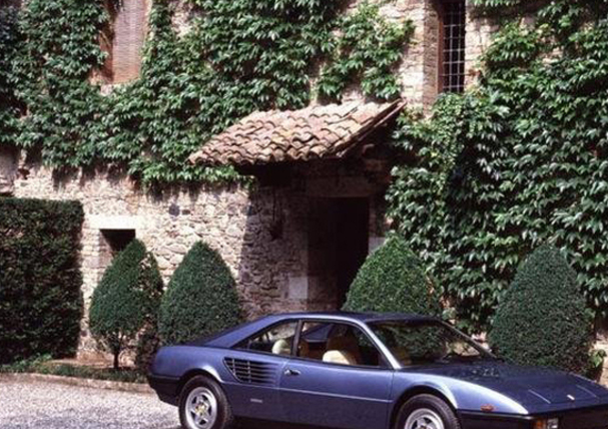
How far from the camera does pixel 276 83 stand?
1657 cm

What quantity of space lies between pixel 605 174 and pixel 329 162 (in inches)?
164

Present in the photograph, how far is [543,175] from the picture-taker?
45.5 ft

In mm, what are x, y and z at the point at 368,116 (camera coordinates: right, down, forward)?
(813, -1239, 14687)

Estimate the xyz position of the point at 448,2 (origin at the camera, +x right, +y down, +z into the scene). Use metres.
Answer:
(1.94, -2.84, 15.50)

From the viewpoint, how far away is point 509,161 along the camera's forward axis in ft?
46.5

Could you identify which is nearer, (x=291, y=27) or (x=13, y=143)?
(x=291, y=27)

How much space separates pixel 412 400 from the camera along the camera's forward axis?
380 inches

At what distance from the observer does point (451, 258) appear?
1467 centimetres

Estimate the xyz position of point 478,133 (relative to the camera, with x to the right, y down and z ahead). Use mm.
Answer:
(2158, -999, 14302)

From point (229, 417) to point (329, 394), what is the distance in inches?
47.8

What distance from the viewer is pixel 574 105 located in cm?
1368

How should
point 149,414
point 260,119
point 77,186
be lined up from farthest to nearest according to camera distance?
point 77,186 > point 260,119 > point 149,414

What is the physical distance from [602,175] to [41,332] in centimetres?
942

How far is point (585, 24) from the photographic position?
13.8m

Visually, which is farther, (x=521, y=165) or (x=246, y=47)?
(x=246, y=47)

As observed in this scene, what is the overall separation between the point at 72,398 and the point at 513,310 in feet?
18.7

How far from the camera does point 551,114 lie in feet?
45.6

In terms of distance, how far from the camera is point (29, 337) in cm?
1833

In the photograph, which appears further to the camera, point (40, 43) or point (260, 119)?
point (40, 43)

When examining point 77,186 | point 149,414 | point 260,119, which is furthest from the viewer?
point 77,186

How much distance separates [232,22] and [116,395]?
18.9ft

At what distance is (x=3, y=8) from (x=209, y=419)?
11136mm
